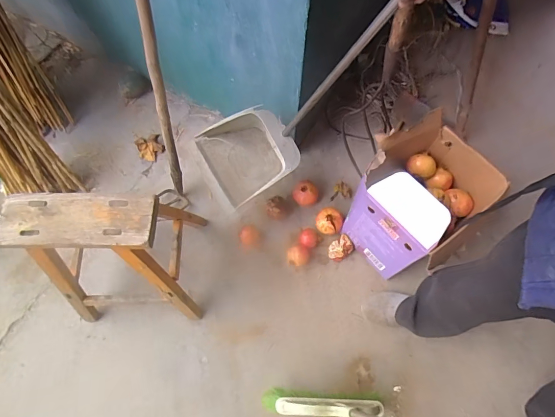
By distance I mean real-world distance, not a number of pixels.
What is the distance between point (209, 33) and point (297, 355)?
993 millimetres

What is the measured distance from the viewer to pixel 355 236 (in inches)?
44.90

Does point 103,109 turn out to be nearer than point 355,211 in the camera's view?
No

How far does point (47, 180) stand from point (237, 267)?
733mm

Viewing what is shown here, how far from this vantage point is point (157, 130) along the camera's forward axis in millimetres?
1433

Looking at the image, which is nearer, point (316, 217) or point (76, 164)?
point (316, 217)

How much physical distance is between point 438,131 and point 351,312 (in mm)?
616

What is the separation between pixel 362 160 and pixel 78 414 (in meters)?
1.269

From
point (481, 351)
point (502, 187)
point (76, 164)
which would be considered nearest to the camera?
point (502, 187)

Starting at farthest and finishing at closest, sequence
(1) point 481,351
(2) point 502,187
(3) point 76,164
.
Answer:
(3) point 76,164 > (1) point 481,351 > (2) point 502,187

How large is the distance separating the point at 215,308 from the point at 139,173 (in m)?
0.590

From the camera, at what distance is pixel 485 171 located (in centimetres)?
101.1

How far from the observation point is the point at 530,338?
108.4 cm

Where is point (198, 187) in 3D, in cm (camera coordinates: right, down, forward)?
(-29.5, -7.7, 133.7)

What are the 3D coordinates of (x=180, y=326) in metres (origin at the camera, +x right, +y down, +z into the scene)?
(-0.311, 0.377, 1.153)

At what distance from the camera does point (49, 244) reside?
2.599 ft

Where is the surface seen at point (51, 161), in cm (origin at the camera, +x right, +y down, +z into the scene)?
(-77.8, -16.0, 123.8)

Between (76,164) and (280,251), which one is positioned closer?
(280,251)

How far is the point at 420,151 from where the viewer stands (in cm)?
108.9

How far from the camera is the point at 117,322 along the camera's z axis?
1163mm

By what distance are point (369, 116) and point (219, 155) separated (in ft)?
2.102

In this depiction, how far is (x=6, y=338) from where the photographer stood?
3.784 feet

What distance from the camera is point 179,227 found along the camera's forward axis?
3.498 feet
